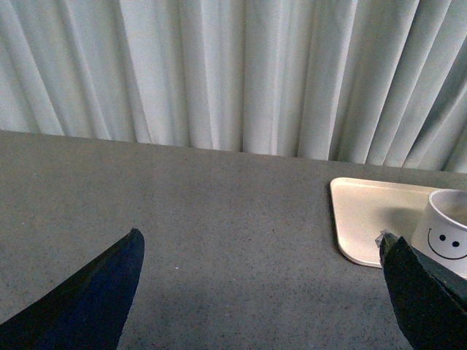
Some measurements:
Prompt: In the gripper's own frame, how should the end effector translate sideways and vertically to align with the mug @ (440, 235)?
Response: right: 25.5 centimetres; down: 17.5 centimetres

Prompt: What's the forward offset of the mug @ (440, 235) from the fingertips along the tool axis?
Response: around 20.4 centimetres

